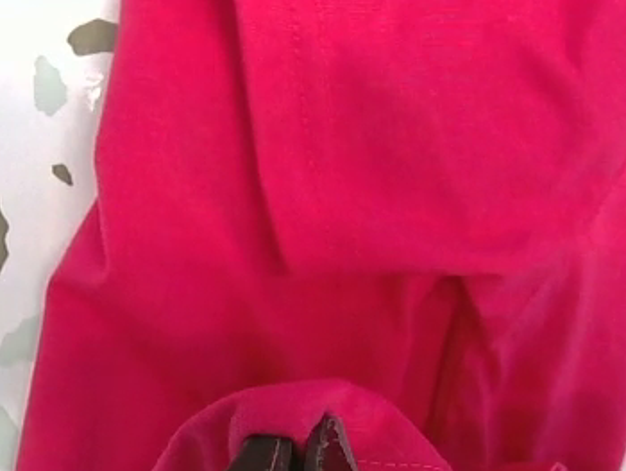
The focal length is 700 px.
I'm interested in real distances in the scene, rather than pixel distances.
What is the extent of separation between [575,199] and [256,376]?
4.47 inches

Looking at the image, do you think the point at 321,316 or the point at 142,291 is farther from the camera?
the point at 321,316

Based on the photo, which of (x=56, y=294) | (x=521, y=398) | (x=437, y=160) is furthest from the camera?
(x=521, y=398)

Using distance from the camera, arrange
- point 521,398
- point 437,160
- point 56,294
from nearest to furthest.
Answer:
1. point 56,294
2. point 437,160
3. point 521,398

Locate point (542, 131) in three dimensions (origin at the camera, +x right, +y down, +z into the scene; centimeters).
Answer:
(7.0, -3.1, 21.4)

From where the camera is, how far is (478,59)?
0.675 feet

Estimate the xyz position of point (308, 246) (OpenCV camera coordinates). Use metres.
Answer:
(-0.001, 0.003, 0.194)

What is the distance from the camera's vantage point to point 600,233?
23.0 cm

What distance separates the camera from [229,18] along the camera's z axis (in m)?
0.187

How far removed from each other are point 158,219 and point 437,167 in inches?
3.16

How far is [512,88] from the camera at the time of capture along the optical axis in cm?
21.0

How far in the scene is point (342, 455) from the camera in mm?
111

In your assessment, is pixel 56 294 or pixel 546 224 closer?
pixel 56 294

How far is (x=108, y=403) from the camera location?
19.0 centimetres

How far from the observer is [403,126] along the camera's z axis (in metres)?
0.200

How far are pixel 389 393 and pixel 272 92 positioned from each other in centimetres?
9.6

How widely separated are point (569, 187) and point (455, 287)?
4.7cm

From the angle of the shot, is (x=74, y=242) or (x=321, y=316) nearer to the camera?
(x=74, y=242)

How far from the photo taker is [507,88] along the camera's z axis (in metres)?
0.209

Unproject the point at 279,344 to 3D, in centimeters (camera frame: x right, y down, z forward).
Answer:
(-0.9, 3.2, 20.1)

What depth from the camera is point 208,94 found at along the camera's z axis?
0.614ft
